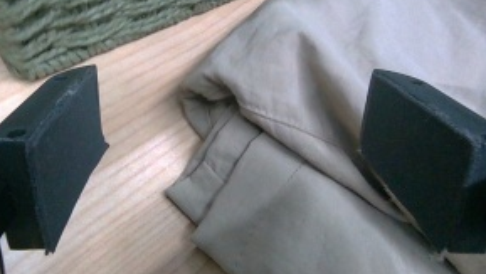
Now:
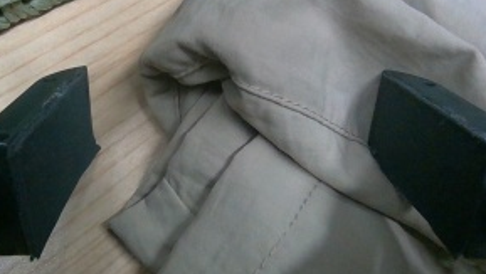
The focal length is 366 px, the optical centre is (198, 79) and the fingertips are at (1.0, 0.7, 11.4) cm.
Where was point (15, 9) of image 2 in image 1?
[96, 45]
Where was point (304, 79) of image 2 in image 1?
[284, 101]
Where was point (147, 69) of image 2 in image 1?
[187, 93]
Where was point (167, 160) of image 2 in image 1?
[205, 149]
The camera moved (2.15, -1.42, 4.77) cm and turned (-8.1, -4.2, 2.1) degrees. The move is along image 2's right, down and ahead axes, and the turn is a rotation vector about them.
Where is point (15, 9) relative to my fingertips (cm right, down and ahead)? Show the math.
Same point in image 1: (96, 45)
Lens distortion: small
Without the rotation = (96, 45) rotated by (8.1, 4.2, -2.1) degrees = (120, -4)
Shift in x = 120 - 15 = 105 px
Pixels from centre = 120 - 198 = -78 px
Depth = (focal length · move right - pixels from centre · move ahead) / shift = (366 · 2.15 - (-78) · 4.77) / 105 = (786.9 - (-372.06)) / 105 = 1158.96 / 105 = 11.0 cm
Right of the camera = (x - centre x) · depth / focal length = (15 - 198) · 11.0 / 366 = -5.5 cm
Down from the camera = (y - centre y) · depth / focal length = (9 - 79) · 11.0 / 366 = -2.1 cm
Offset = (right, down, depth) - fingertips = (-5.5, -2.1, 11.0) - (1.0, 0.7, 11.4) = (-6.5, -2.8, -0.4) cm
If I closed now, would that point be between the fingertips? no
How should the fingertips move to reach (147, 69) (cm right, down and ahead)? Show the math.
Same point in image 1: (187, 93)
Lens distortion: small
Without the rotation = (187, 93) rotated by (8.1, 4.2, -2.1) degrees = (213, 41)
Shift in x = 213 - 147 = 66 px
Pixels from centre = 213 - 198 = 15 px
Depth = (focal length · move right - pixels from centre · move ahead) / shift = (366 · 2.15 - 15 · 4.77) / 66 = (786.9 - 71.55) / 66 = 715.35 / 66 = 10.8 cm
Right of the camera = (x - centre x) · depth / focal length = (147 - 198) · 10.8 / 366 = -1.5 cm
Down from the camera = (y - centre y) · depth / focal length = (69 - 79) · 10.8 / 366 = -0.3 cm
Offset = (right, down, depth) - fingertips = (-1.5, -0.3, 10.8) - (1.0, 0.7, 11.4) = (-2.5, -1.0, -0.6) cm
If I closed now, would that point be between the fingertips? maybe
